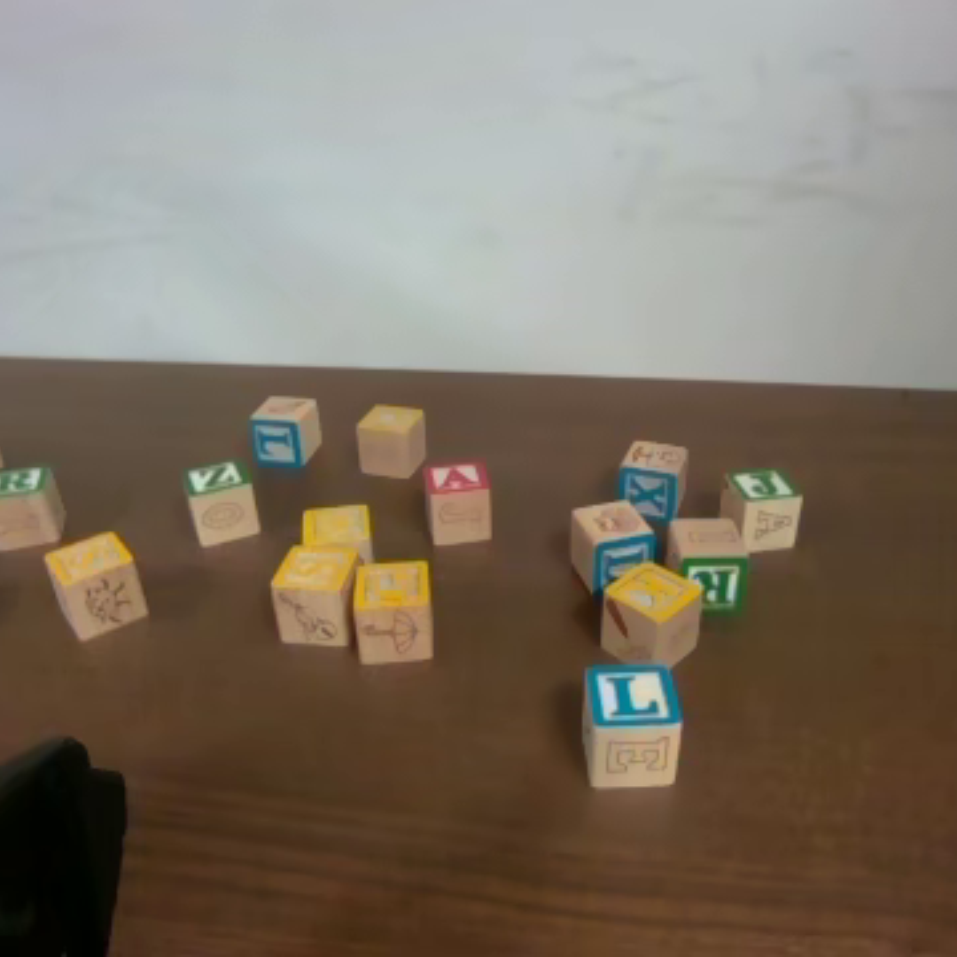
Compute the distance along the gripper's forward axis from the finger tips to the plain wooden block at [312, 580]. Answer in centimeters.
Roughly 24.1 centimeters
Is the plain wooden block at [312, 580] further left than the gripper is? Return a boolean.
True
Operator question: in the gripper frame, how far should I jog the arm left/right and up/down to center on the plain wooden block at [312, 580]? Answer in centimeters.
Left by 9.0 centimeters; down by 12.1 centimeters
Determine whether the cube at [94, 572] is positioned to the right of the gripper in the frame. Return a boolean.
False
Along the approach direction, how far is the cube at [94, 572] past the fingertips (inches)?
Roughly 9.7 inches
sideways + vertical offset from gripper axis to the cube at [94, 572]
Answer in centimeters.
Left by 18.6 centimeters; down by 12.1 centimeters
